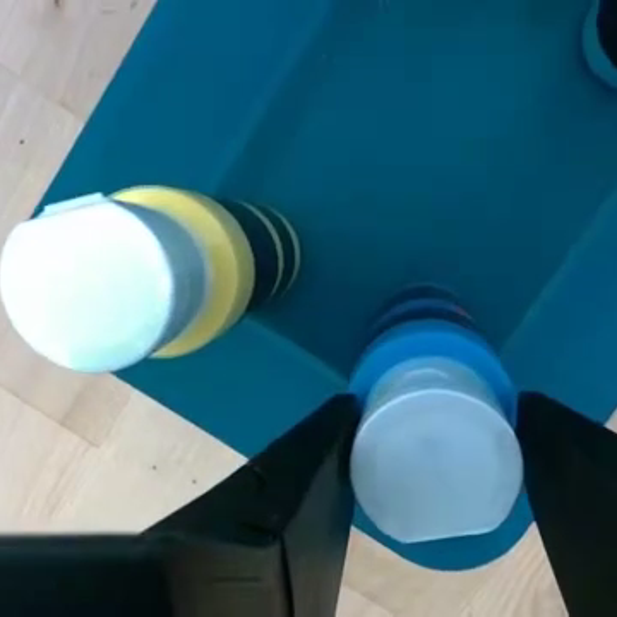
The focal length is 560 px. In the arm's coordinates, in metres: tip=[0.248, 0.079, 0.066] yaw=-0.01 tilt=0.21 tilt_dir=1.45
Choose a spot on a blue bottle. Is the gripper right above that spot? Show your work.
Blue bottle: pixel (427, 427)
Where the gripper would land: (432, 410)
Offset right in the picture ≈ -0.003 m
Offset up in the picture ≈ 0.005 m, ignoring height (the point only appears below the landing spot because of the viewpoint)
Picture right, in the arm's axes = (cos(yaw), sin(yaw)) = (cos(-0.01), sin(-0.01)) = (1.000, -0.010)
Picture up, in the arm's axes = (-sin(yaw), cos(yaw)) = (0.010, 1.000)
Move = offset right * picture right + offset up * picture up = -0.003 * (1.000, -0.010) + 0.005 * (0.010, 1.000) = (-0.003, 0.005) m
Goal = tip + move = (0.248, 0.079) + (-0.003, 0.005) = (0.245, 0.084) m
Distance to move = sqrt((-0.003)^2 + 0.005^2) = 0.006 m
Lined up (within 0.02 m)? 0.006 < 0.02, so yes
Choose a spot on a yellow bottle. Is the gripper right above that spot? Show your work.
Yellow bottle: pixel (155, 273)
Where the gripper would land: (432, 410)
Offset right in the picture ≈ -0.044 m
Offset up in the picture ≈ 0.029 m
Picture right, in the arm's axes = (cos(yaw), sin(yaw)) = (cos(-0.01), sin(-0.01)) = (1.000, -0.010)
Picture up, in the arm's axes = (-sin(yaw), cos(yaw)) = (0.010, 1.000)
Move = offset right * picture right + offset up * picture up = -0.044 * (1.000, -0.010) + 0.029 * (0.010, 1.000) = (-0.044, 0.029) m
Goal = tip + move = (0.248, 0.079) + (-0.044, 0.029) = (0.204, 0.108) m
Distance to move = sqrt((-0.044)^2 + 0.029^2) = 0.053 m
Lined up (within 0.02 m)? 0.053 >= 0.02, so no
